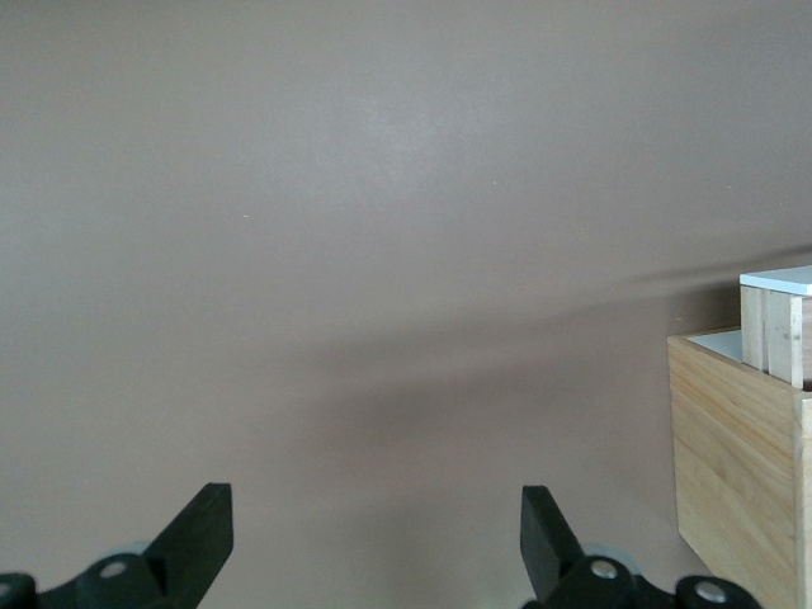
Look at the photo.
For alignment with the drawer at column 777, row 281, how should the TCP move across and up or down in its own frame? Right: 12.4 in; up: 2.6 in
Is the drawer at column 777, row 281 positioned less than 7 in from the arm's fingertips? No
